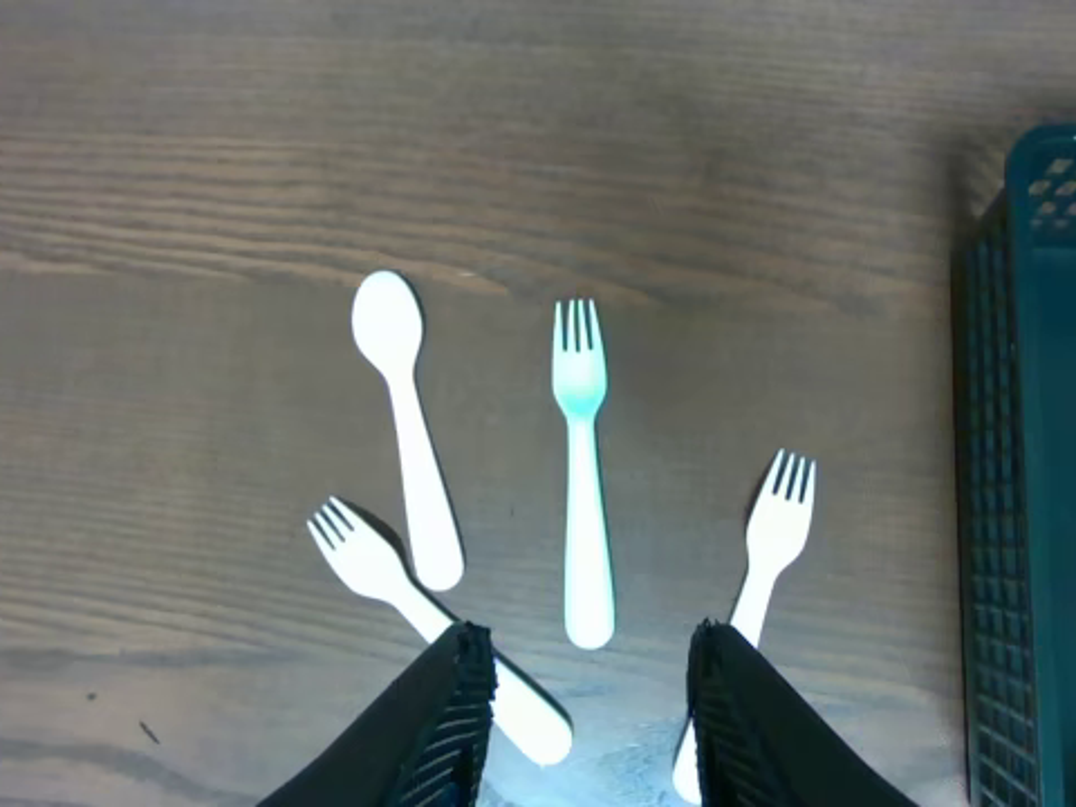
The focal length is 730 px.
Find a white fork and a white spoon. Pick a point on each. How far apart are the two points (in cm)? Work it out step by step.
White fork: pixel (579, 350), depth ~ 35.1 cm
White spoon: pixel (384, 305), depth ~ 36.4 cm
Difference in the image plane ~ 10.0 cm
Depth difference = 36.4 - 35.1 = 1.3 cm
Total distance = sqrt(difference in the image plane**2 + depth difference**2) = sqrt(10.0**2 + 1.3**2) = 10.1 cm
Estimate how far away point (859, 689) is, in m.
0.322
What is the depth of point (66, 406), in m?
0.367
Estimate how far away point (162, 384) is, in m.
0.366
